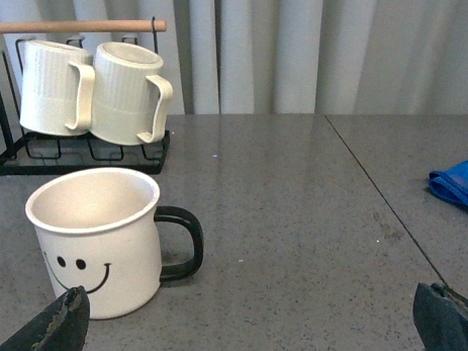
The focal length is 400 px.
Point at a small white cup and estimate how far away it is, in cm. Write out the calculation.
Position in the image: (59, 72)
Edges: (54, 135), (60, 43)
Size in the image = √((60 − 54)² + (135 − 43)²) = 92 px
Real size ≈ 10.4 cm
Distance from the camera = focal length × real size / size in the image = 400 × 10.4 / 92 = 45.2 cm
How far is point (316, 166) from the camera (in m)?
0.542
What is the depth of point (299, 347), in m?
0.281
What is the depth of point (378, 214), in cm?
43.1
